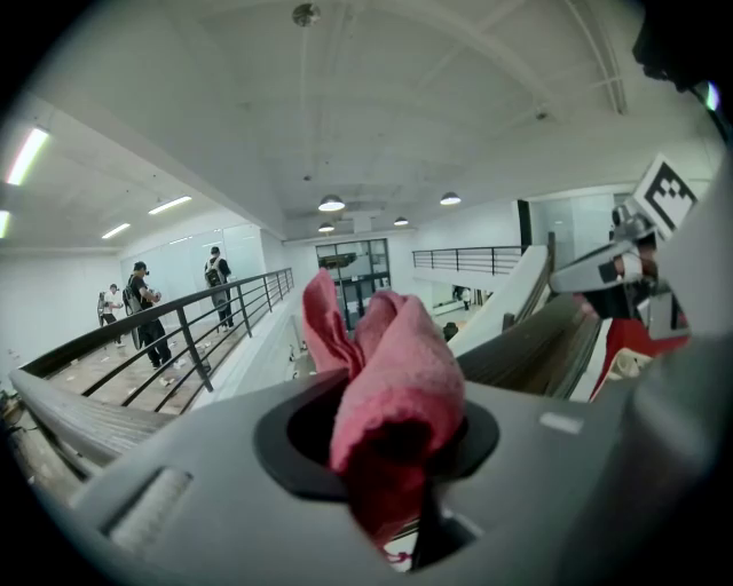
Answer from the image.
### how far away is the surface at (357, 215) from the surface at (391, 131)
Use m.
3.175 m

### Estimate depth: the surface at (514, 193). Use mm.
3185 mm

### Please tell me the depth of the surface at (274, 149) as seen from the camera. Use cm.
272.2 cm

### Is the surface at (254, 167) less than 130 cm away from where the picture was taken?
no

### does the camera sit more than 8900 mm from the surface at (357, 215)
no

